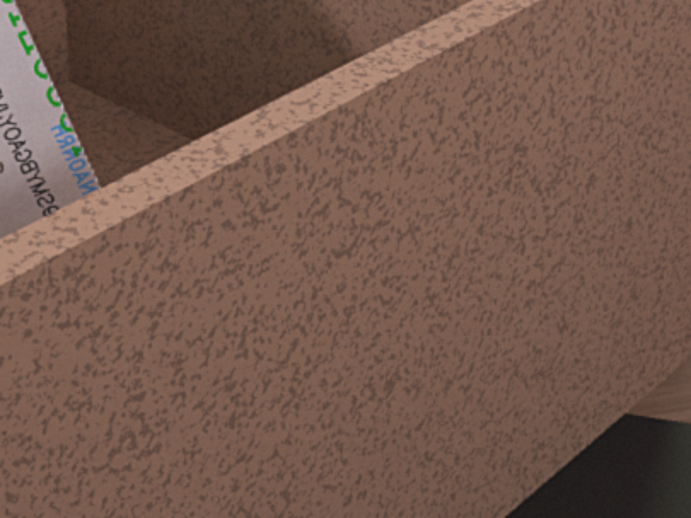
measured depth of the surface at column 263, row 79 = 65cm
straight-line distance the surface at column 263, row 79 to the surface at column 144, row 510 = 30cm
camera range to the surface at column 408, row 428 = 45cm
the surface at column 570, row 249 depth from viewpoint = 48cm
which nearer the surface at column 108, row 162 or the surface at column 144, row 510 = The surface at column 144, row 510
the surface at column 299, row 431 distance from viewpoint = 41cm
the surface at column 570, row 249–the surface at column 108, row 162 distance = 25cm
